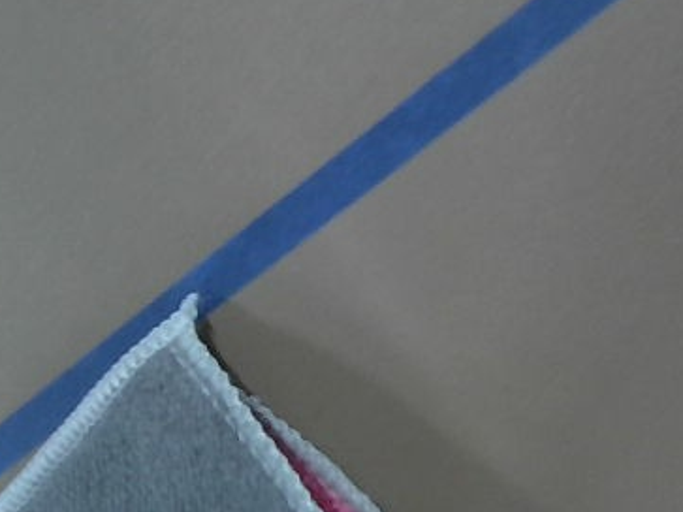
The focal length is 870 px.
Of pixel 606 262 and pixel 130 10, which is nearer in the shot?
pixel 606 262

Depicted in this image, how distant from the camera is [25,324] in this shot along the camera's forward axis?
0.208 m

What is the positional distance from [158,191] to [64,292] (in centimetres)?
3.5

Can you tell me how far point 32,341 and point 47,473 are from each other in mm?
31

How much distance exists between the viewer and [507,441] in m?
0.175

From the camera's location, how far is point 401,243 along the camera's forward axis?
6.99 inches

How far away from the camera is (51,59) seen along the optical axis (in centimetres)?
19.8

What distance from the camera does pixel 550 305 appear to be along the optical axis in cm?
16.9

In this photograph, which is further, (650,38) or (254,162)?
(254,162)

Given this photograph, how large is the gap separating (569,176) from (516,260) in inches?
0.76

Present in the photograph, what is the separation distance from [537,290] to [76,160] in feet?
0.350

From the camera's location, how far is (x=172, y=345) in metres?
0.191

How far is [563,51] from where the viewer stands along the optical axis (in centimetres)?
16.4

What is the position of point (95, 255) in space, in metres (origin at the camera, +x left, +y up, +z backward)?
(0.056, 0.000, -0.200)

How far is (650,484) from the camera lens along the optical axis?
16.7 centimetres

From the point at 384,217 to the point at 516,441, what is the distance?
53mm

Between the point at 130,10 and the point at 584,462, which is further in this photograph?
the point at 130,10

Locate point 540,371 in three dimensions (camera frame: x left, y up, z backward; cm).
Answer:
(-4.0, -2.3, -17.1)

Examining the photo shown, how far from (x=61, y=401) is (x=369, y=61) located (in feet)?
0.354

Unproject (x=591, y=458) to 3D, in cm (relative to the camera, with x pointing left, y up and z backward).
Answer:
(-5.0, -4.0, -17.0)

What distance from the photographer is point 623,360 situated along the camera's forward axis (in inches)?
6.55
